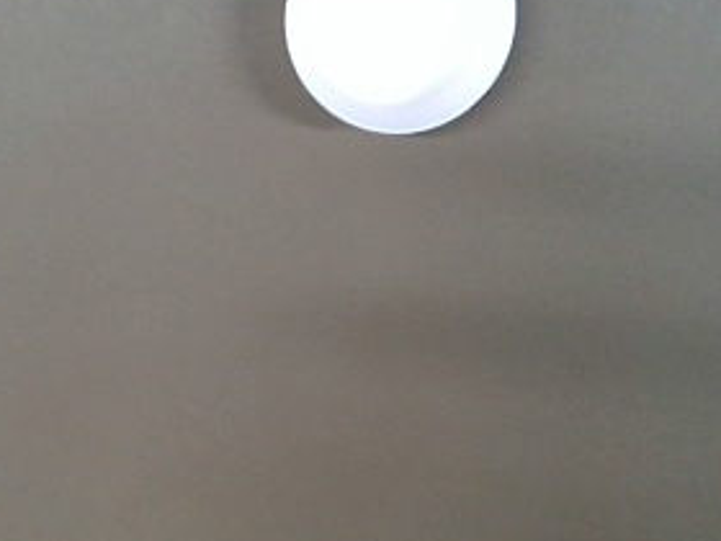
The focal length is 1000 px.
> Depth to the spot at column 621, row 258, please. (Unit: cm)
62.0 centimetres
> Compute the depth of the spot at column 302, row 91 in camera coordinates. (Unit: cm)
57.9 centimetres
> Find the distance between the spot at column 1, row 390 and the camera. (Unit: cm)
60.5 centimetres
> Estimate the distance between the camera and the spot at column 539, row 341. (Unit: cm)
62.8 centimetres
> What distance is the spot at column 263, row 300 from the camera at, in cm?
60.7 centimetres
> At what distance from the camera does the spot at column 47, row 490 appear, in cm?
62.4 centimetres
